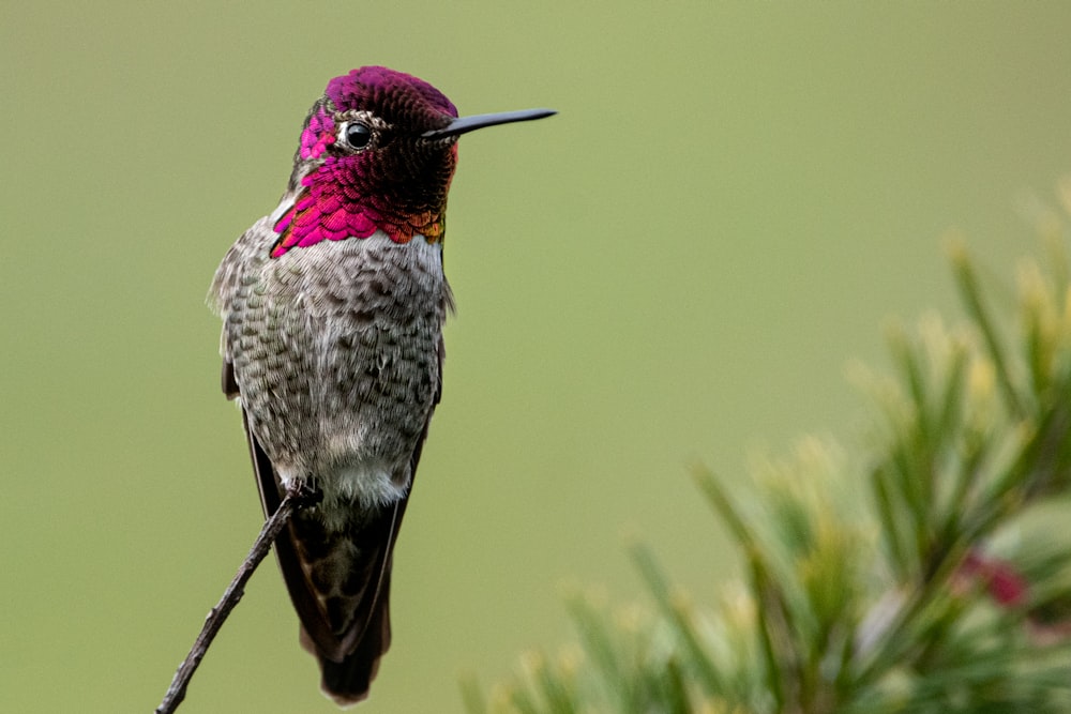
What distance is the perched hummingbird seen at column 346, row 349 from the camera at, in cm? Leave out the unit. 23.6
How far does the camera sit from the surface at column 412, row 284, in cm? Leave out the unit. 24.1
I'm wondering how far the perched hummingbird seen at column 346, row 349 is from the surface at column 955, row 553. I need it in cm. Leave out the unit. 8.7
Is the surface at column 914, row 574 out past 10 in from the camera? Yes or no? no
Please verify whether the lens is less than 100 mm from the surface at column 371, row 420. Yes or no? no
